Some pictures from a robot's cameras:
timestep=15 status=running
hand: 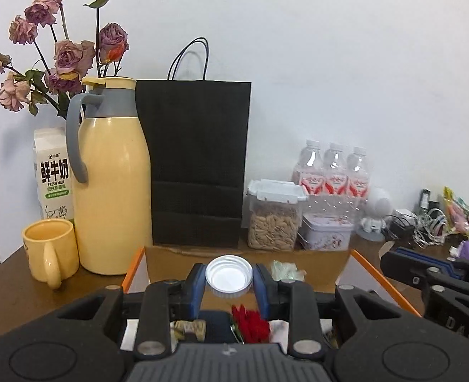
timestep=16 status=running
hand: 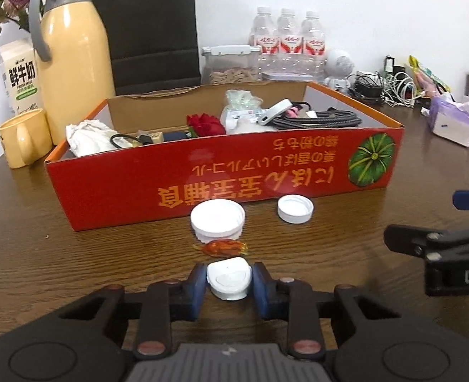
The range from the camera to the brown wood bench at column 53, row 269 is 17.1 centimeters.
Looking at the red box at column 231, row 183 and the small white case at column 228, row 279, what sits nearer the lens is the small white case.
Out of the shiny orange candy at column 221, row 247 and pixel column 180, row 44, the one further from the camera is pixel column 180, row 44.
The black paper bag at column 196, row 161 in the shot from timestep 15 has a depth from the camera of 51.1 centimeters.
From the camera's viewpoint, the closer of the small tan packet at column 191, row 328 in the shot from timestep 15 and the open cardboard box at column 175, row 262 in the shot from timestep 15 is the small tan packet.
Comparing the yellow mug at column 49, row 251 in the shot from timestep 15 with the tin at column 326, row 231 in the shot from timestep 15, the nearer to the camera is the yellow mug.
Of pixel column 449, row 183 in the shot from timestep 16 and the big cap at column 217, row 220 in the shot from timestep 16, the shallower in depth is the big cap at column 217, row 220 in the shot from timestep 16.
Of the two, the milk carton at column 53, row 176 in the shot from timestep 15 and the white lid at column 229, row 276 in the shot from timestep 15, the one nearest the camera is the white lid.
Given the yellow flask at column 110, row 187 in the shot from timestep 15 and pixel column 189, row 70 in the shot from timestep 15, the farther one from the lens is pixel column 189, row 70 in the shot from timestep 15.
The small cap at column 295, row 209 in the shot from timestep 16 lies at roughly 21.8 centimeters from the camera.
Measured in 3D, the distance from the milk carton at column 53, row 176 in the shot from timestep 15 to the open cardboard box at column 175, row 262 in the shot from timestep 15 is 30.2 centimeters.
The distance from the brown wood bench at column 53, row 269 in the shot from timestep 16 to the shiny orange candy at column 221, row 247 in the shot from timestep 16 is 13.9 centimeters.
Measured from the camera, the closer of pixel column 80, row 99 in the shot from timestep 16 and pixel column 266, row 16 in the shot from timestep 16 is pixel column 80, row 99 in the shot from timestep 16.
